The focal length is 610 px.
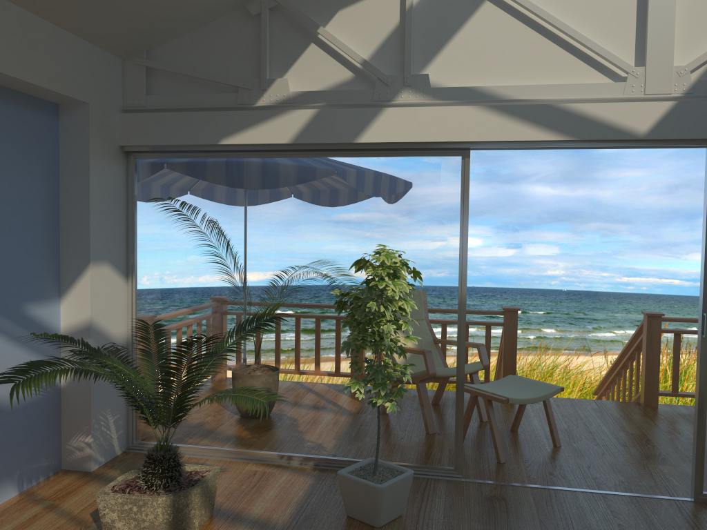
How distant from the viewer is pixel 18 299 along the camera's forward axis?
3.34 meters

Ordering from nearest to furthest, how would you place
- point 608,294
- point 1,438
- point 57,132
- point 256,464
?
point 1,438
point 57,132
point 256,464
point 608,294

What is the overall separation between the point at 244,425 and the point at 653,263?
7.68 meters

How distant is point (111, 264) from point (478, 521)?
8.63 ft

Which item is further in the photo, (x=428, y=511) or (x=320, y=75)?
(x=320, y=75)

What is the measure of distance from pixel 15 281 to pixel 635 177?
28.9 feet

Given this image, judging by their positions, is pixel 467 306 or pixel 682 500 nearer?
pixel 682 500

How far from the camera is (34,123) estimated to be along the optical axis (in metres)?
3.42

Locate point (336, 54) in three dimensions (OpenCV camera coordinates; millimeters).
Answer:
(-102, -1274, 3710)

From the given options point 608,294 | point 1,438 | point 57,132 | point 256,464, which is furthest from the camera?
point 608,294

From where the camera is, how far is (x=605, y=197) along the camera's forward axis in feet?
31.5

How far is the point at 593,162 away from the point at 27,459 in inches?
345

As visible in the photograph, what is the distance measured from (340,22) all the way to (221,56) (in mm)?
775

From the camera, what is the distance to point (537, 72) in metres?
3.50

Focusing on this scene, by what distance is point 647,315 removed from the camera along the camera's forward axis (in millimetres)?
5271

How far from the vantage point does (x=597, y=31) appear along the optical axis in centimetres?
343

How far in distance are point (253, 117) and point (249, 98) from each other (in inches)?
5.6

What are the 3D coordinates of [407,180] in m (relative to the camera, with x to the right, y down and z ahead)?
(0.32, -0.51, 3.69)

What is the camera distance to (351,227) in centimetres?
377

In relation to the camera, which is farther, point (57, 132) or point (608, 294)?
point (608, 294)

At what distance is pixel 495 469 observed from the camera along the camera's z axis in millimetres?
3839

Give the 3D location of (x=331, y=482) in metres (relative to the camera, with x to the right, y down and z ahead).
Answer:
(-0.13, 1.28, 3.59)

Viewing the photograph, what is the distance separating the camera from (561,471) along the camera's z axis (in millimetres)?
3822
